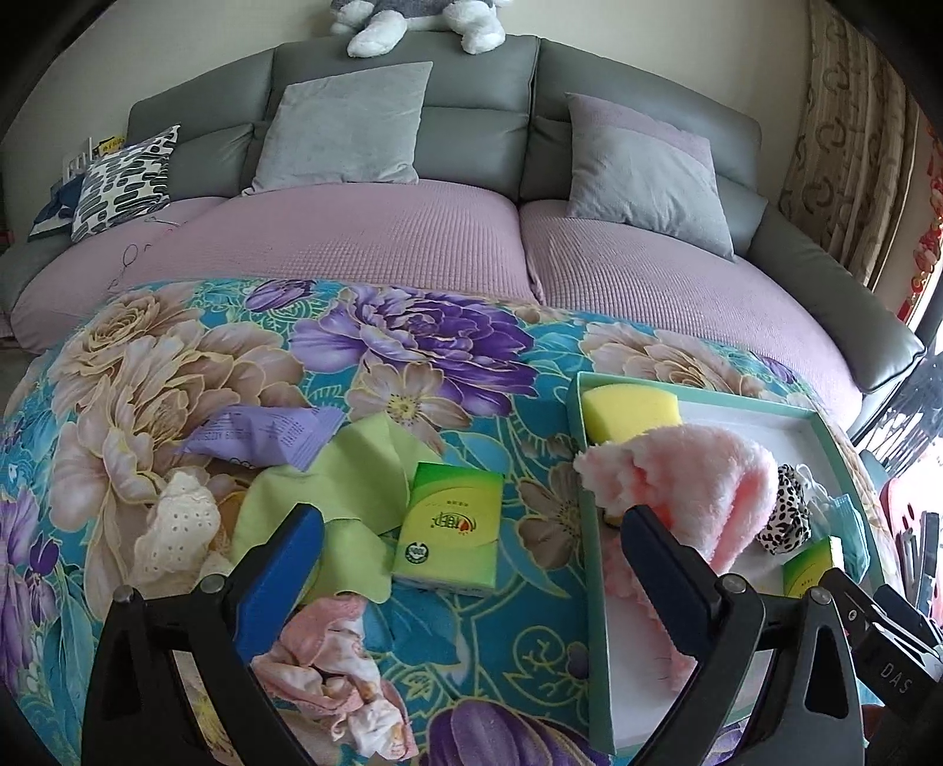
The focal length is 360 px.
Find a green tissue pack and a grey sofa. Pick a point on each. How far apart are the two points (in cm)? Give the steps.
Green tissue pack: pixel (451, 534), depth ≈ 16.1 cm
Grey sofa: pixel (472, 118), depth ≈ 68.5 cm
Offset across the image ≈ 76.6 cm
Depth offset = 68.5 - 16.1 = 52.4 cm
Distance = √(offset across the image² + depth offset²) = √(76.6² + 52.4²) = 92.8 cm
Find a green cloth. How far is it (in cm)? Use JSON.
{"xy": [348, 484], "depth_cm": 18.3}
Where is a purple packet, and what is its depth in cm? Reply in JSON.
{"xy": [266, 439], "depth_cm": 16.9}
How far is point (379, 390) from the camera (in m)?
0.247
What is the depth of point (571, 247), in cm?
50.6
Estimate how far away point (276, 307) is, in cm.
30.2
